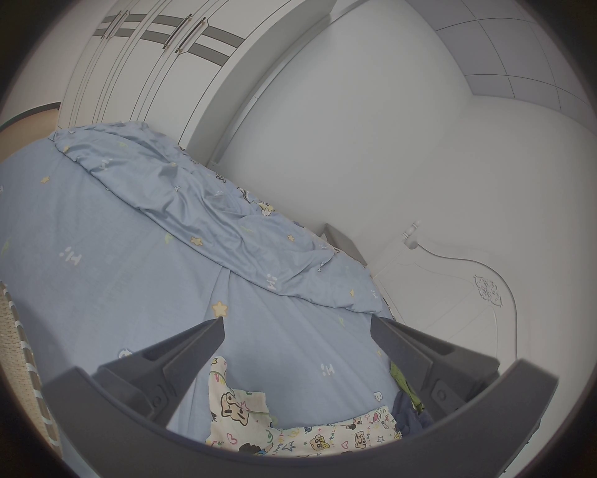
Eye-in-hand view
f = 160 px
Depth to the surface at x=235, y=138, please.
about 1091 mm

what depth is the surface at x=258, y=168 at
about 1251 mm

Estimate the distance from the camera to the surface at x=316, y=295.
about 530 mm

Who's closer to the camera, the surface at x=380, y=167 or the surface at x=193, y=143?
the surface at x=193, y=143

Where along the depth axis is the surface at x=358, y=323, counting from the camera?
about 600 mm

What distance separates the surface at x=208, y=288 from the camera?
about 321 mm

